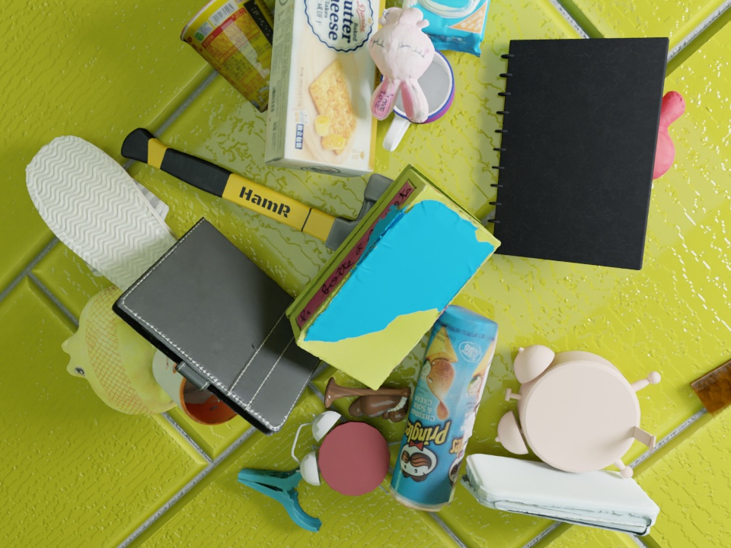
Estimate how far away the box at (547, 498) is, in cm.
77.8
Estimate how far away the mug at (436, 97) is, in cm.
74.5
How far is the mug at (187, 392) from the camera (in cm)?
79.2
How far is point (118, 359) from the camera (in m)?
0.802
